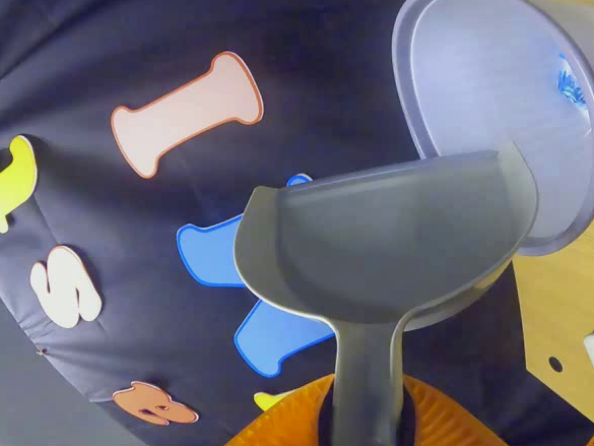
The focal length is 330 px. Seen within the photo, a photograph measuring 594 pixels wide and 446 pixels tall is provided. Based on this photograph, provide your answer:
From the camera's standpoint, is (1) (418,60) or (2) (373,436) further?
(1) (418,60)

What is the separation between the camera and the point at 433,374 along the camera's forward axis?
0.614 meters

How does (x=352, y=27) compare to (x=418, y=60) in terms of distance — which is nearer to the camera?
(x=418, y=60)

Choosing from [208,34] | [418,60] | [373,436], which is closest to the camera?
[373,436]

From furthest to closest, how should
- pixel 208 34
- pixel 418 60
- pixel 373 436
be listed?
pixel 208 34 → pixel 418 60 → pixel 373 436

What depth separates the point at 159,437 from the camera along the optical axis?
0.694 m

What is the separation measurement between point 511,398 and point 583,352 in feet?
0.946

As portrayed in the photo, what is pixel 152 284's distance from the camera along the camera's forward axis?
60.9 centimetres

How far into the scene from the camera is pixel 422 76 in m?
0.307

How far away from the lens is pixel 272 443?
82 millimetres

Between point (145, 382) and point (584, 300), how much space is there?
0.992 m

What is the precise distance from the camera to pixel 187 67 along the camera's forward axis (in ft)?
1.736

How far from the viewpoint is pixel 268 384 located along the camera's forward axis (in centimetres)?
65.8

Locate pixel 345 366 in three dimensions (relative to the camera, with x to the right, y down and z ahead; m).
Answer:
(0.017, 0.062, 0.112)

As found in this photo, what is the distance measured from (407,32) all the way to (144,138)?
1.603ft

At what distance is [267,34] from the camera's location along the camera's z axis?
0.523 meters

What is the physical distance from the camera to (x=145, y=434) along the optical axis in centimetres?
69.3

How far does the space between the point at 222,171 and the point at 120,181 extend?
213 millimetres

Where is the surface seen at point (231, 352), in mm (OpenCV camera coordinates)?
(-153, 307, 641)

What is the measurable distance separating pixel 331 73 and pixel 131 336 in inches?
29.26

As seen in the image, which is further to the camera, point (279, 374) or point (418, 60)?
point (279, 374)

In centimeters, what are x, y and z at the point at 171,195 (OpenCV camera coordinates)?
(-23.9, -5.9, 57.8)

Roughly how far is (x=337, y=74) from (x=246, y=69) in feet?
0.561
